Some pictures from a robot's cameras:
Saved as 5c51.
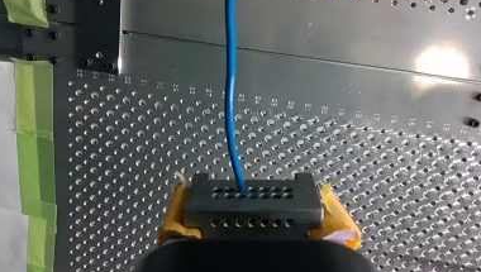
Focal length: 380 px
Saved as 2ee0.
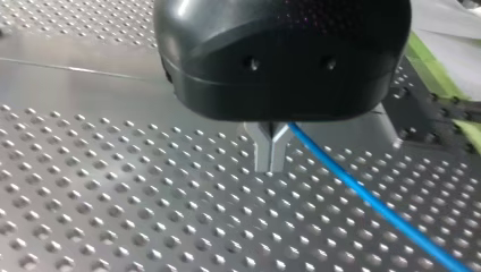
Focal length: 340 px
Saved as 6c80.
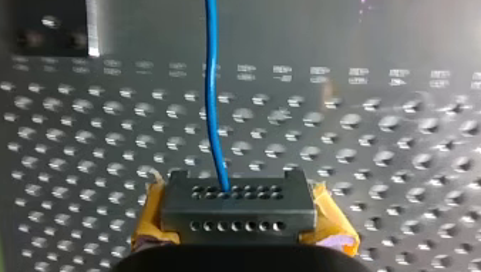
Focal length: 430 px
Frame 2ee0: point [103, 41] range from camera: 0.39 metres.
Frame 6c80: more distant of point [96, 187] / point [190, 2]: Point [96, 187].
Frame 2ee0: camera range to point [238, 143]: 0.31 metres.
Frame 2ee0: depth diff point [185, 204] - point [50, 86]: -0.07 metres.
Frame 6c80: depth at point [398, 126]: 0.23 metres.
